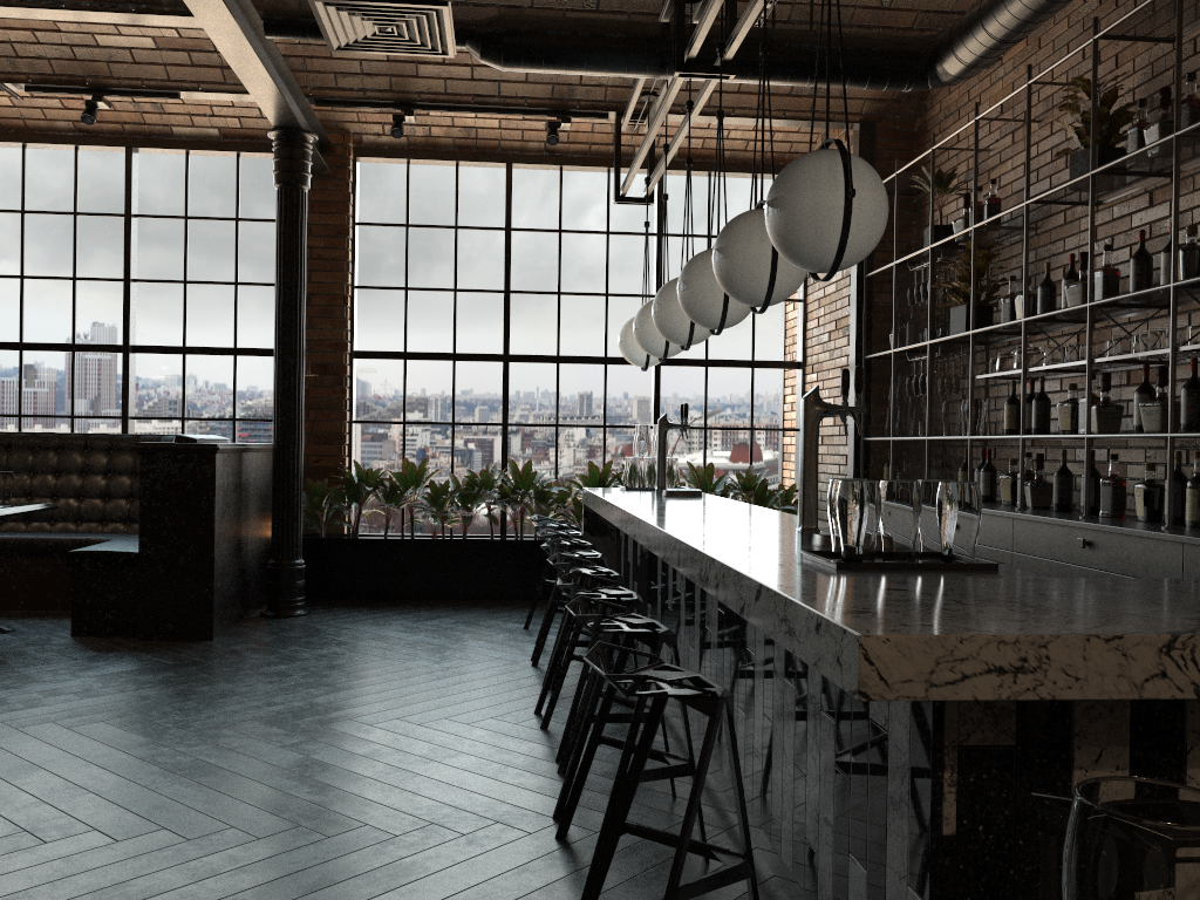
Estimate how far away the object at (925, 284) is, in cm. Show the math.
Opposite edges: (925, 260), (924, 302)
True size ≈ 25.6 cm
Size in pixels = √((925 - 924)² + (302 - 260)²) = 42 px
Focal length ≈ 1040 px
Depth = focal length × true size / size in pixels = 1040 × 25.6 / 42 = 633.9 cm
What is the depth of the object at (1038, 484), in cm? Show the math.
Opposite edges: (1038, 452), (1038, 510)
True size ≈ 28.6 cm
Size in pixels = 510 - 452 = 58 px
Depth = focal length × true size / size in pixels = 1040 × 28.6 / 58 = 512.8 cm
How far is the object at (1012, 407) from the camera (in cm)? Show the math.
Opposite edges: (1013, 380), (1013, 434)
True size ≈ 28.4 cm
Size in pixels = 434 - 380 = 54 px
Depth = focal length × true size / size in pixels = 1040 × 28.4 / 54 = 547.0 cm
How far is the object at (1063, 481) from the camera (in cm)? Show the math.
Opposite edges: (1064, 449), (1063, 512)
True size ≈ 30.1 cm
Size in pixels = √((1064 - 1063)² + (512 - 449)²) = 63 px
Depth = focal length × true size / size in pixels = 1040 × 30.1 / 63 = 496.9 cm
